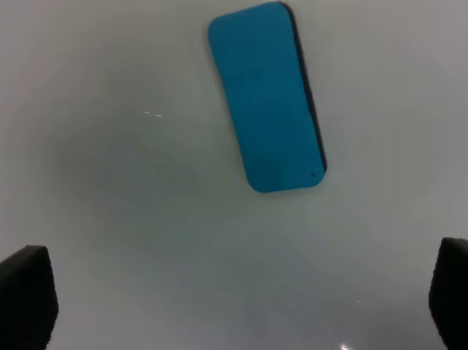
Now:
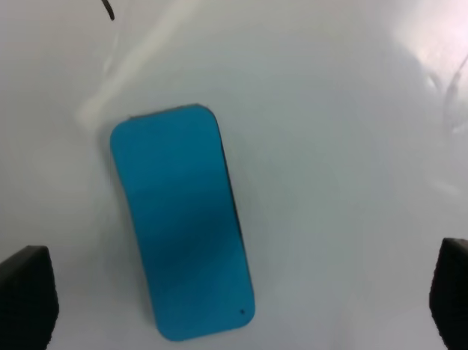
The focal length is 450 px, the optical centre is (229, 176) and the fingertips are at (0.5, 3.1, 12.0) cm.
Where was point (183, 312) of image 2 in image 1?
[266, 170]
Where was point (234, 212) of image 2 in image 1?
[305, 90]
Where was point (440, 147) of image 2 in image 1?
out of view
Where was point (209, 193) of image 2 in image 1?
[284, 73]
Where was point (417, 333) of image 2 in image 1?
out of view
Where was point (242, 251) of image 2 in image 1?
[313, 125]
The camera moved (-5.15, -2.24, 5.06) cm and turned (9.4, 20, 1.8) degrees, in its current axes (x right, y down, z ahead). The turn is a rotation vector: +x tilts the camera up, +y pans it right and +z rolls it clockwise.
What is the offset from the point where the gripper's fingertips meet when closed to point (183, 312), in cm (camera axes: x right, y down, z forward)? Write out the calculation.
Match in image 1: (266, 170)
Lens distortion: small
Without the rotation = (266, 170) rotated by (-9.4, -20, -1.8) degrees = (106, 248)
Shift in x = 106 - 183 = -77 px
Pixels from centre = 106 - 229 = -123 px
Depth = (focal length * move right - pixels from centre * move ahead) / shift = (450 * (-5.15) - (-123) * 5.06) / (-77) = (-2317.5 - (-622.38)) / (-77) = -1695.12 / (-77) = 22.0 cm
Right of the camera = (x - centre x) * depth / focal length = (183 - 229) * 22.0 / 450 = -2.2 cm
Down from the camera = (y - centre y) * depth / focal length = (312 - 176) * 22.0 / 450 = 6.6 cm
From the fingertips = (right, down, depth) - fingertips = (-2.2, 6.6, 22.0) - (0.5, 3.1, 12.0) = (-2.7, 3.5, 10.0) cm
Between the fingers? no
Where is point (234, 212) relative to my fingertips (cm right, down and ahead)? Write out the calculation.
Match in image 1: (305, 90)
Lens distortion: small
Without the rotation = (305, 90) rotated by (-9.4, -20, -1.8) degrees = (144, 166)
Shift in x = 144 - 234 = -90 px
Pixels from centre = 144 - 229 = -85 px
Depth = (focal length * move right - pixels from centre * move ahead) / shift = (450 * (-5.15) - (-85) * 5.06) / (-90) = (-2317.5 - (-430.1)) / (-90) = -1887.4 / (-90) = 21.0 cm
Right of the camera = (x - centre x) * depth / focal length = (234 - 229) * 21.0 / 450 = 0.2 cm
Down from the camera = (y - centre y) * depth / focal length = (212 - 176) * 21.0 / 450 = 1.7 cm
From the fingertips = (right, down, depth) - fingertips = (0.2, 1.7, 21.0) - (0.5, 3.1, 12.0) = (-0.3, -1.4, 9.0) cm
Between the fingers? no
